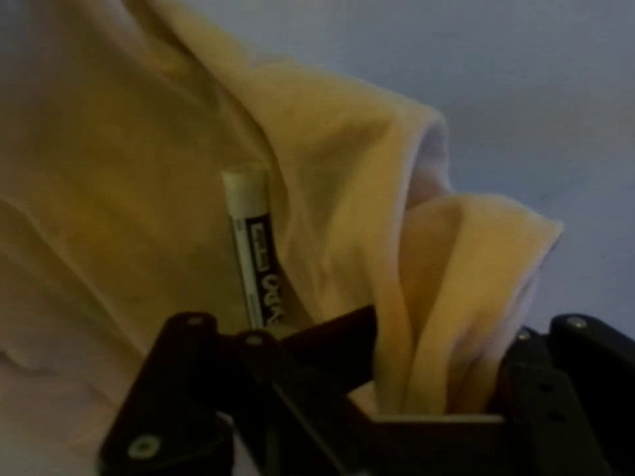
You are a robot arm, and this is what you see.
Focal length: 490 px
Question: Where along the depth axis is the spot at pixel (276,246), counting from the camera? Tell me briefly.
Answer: The spot at pixel (276,246) is at a depth of 19 centimeters.

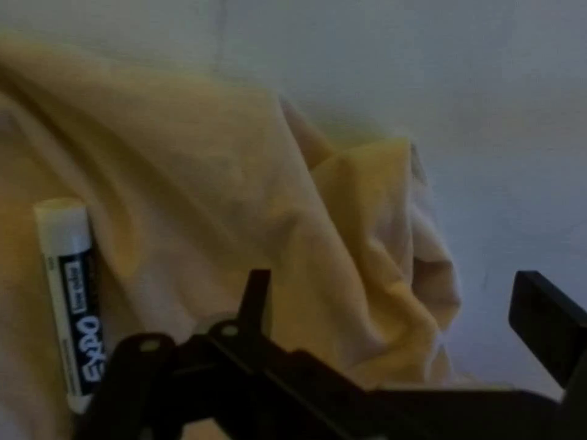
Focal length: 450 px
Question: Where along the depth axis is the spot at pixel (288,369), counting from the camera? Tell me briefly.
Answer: The spot at pixel (288,369) is at a depth of 9 centimeters.

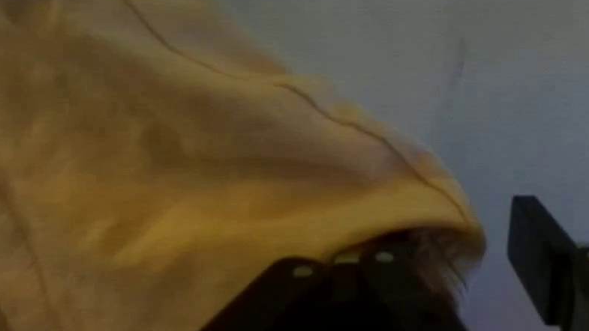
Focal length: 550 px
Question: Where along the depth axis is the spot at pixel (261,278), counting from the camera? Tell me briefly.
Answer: The spot at pixel (261,278) is at a depth of 12 centimeters.

